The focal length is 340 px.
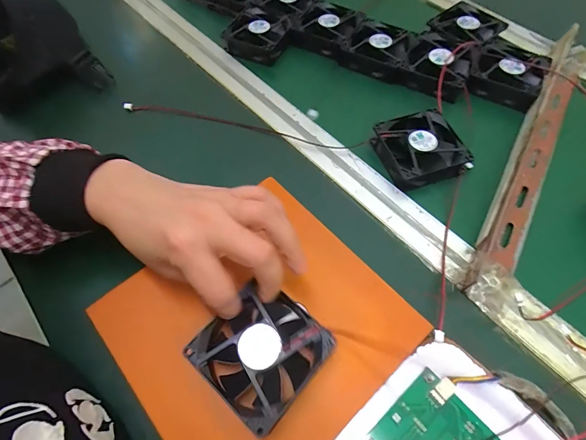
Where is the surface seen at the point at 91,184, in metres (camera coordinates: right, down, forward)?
(-0.146, -0.026, 0.244)

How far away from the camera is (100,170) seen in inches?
9.75

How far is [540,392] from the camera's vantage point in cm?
24.6

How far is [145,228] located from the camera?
0.720 ft

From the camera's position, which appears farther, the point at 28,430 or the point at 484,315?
the point at 484,315

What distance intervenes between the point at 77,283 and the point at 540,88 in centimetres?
54.7

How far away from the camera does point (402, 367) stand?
10.12 inches

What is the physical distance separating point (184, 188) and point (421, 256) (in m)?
0.22

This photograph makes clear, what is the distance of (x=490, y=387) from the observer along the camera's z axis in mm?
248

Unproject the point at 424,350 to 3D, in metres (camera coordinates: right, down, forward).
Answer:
(0.103, 0.102, 0.262)

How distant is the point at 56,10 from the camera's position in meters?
0.52

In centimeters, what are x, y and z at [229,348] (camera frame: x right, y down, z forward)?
(-4.5, 9.1, 23.9)

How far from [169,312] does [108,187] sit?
11.0 centimetres

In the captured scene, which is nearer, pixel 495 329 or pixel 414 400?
pixel 414 400

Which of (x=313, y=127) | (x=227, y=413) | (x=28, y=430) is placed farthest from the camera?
(x=313, y=127)

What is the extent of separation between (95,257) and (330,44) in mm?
382

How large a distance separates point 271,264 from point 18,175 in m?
0.21

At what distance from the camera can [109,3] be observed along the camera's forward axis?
0.47 metres

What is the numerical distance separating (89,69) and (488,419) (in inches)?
21.82

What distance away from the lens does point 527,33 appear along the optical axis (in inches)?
18.22

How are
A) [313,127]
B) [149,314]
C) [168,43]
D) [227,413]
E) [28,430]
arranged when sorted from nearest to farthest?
1. [28,430]
2. [227,413]
3. [149,314]
4. [313,127]
5. [168,43]

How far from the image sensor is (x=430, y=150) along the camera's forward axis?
0.35 meters

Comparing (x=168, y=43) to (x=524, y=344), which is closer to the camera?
(x=524, y=344)
